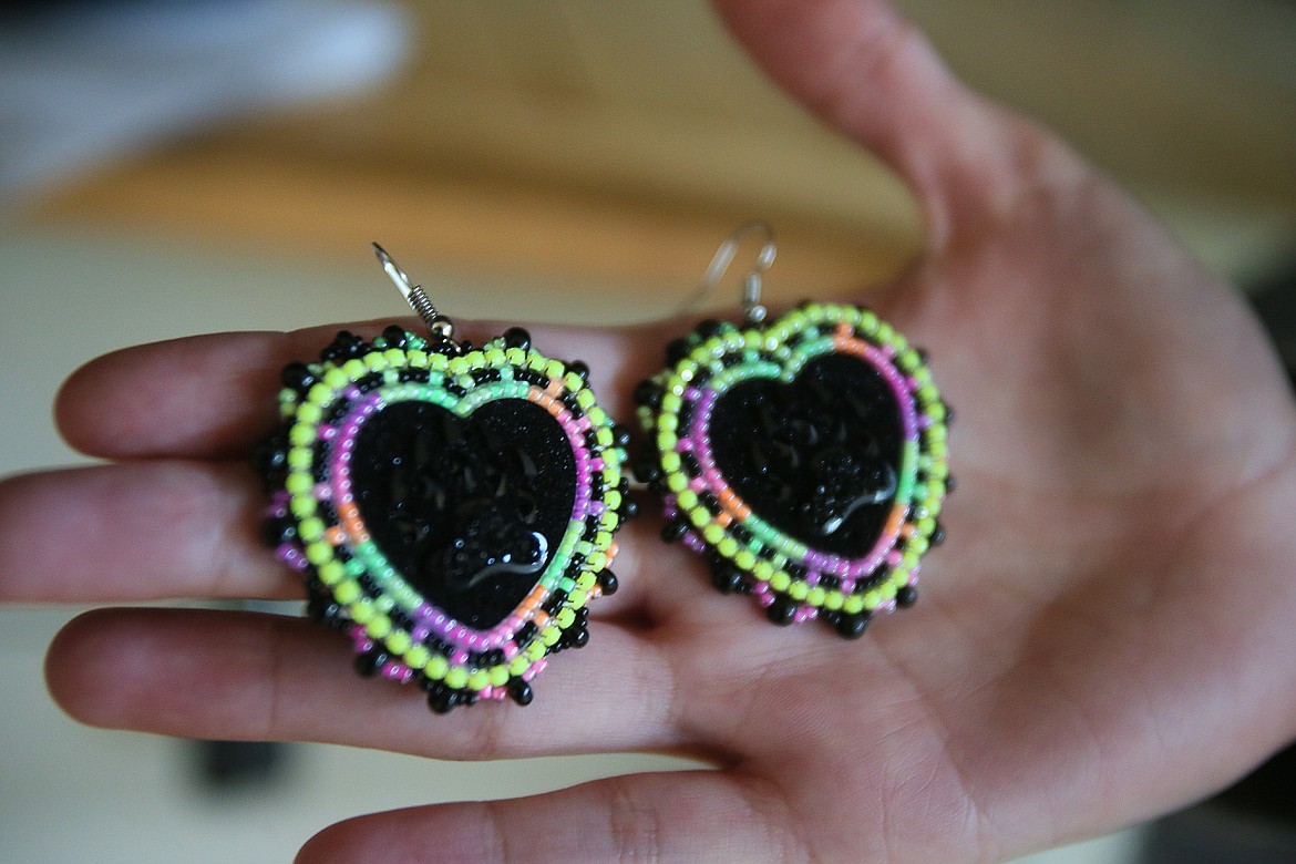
The camera is separated from the black heart center seen at column 465, row 500 by 18.1 cm.
From the image, the width of the black heart center seen at column 465, row 500 is estimated at 2.6 cm.
The heart-shaped earring seen at column 444, row 500 has a width of 3.9 cm.
